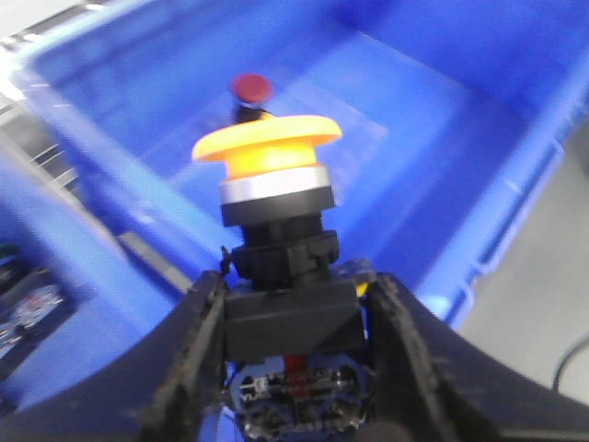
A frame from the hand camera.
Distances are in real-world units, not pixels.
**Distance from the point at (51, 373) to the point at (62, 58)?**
Estimated: 23 centimeters.

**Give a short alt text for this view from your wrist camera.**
A gripper holds a part with an orange-yellow cap above blue plastic bins.

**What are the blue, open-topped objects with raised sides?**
Plastic bins

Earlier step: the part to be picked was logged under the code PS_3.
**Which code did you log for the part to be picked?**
PS_3

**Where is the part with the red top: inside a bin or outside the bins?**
Inside a bin

